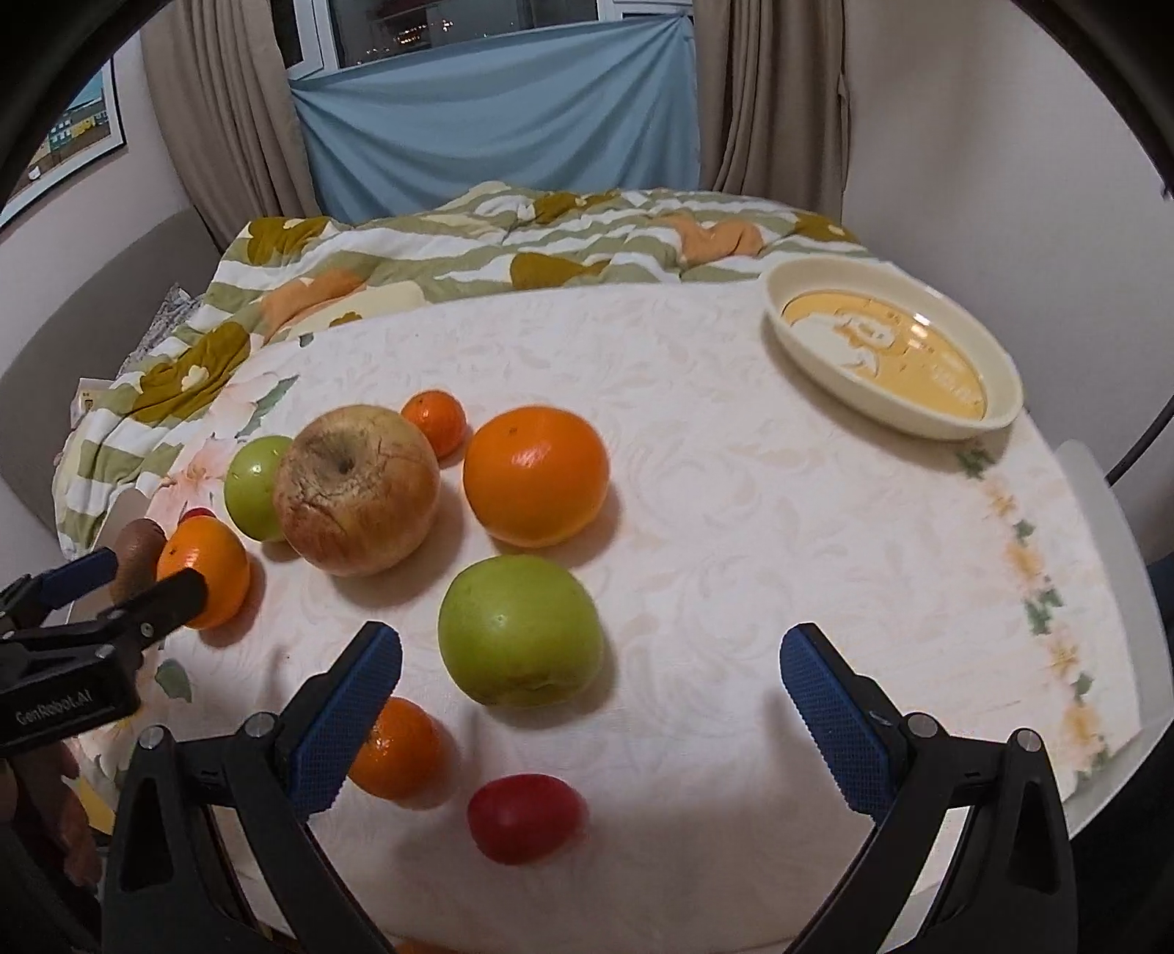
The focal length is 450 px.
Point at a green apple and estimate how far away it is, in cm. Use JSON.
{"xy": [519, 630], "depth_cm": 11.9}
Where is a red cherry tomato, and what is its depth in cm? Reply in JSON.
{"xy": [519, 816], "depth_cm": 10.5}
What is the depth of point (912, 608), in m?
0.152
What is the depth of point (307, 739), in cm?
6.0
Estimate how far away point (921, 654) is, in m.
0.140
